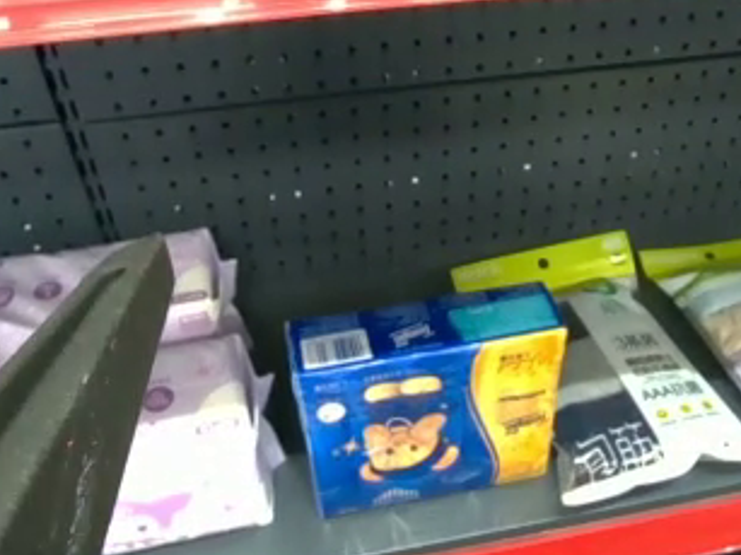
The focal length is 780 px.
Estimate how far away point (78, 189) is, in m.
0.600
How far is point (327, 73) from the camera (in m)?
0.576
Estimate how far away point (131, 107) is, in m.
0.565
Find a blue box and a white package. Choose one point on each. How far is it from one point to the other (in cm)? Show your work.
Blue box: pixel (426, 375), depth ≈ 46.0 cm
White package: pixel (206, 457), depth ≈ 47.6 cm
Gap across the image ≈ 14.3 cm
Depth gap = 47.6 − 46.0 = 1.6 cm
Distance = √(gap across the image² + depth gap²) = √(14.3² + 1.6²) = 14.4 cm
